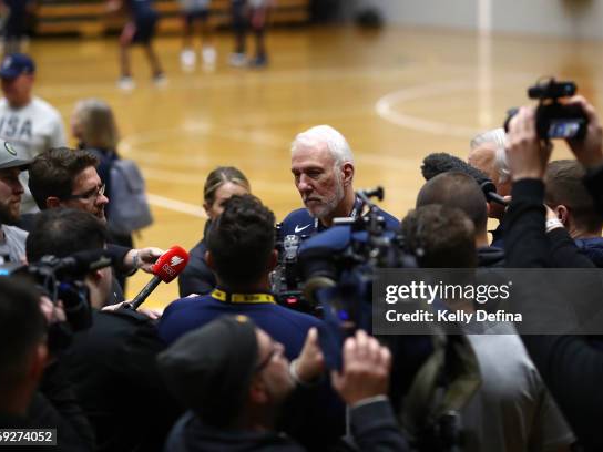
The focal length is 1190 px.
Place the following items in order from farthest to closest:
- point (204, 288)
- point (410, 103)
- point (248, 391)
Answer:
1. point (410, 103)
2. point (204, 288)
3. point (248, 391)

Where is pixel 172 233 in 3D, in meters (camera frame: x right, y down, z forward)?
(-1.30, 0.07, 11.90)

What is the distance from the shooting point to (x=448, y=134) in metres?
16.9

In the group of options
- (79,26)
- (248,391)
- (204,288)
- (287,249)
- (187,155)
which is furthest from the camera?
(79,26)

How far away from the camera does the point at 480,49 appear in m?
26.3

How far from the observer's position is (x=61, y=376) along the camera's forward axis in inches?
158

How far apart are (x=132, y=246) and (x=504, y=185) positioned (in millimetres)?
3988

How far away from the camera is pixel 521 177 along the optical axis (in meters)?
3.72

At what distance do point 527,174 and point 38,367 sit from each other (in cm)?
160

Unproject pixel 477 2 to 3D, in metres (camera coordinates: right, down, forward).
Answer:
(4.33, -5.50, 29.15)

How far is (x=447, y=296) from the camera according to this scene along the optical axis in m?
3.94

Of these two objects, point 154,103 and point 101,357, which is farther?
point 154,103

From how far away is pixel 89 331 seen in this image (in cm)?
414

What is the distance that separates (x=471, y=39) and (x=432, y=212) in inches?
975

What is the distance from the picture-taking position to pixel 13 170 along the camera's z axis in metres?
6.20

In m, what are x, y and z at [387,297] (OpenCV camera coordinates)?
(0.27, 0.22, 3.67)

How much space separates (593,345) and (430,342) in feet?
1.83

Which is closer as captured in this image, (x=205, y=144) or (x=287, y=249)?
(x=287, y=249)

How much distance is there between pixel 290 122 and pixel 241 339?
14771mm

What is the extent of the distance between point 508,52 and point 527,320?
22.2 meters

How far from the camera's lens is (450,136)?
1662 cm

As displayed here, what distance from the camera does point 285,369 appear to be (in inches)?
139

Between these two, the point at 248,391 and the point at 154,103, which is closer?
the point at 248,391
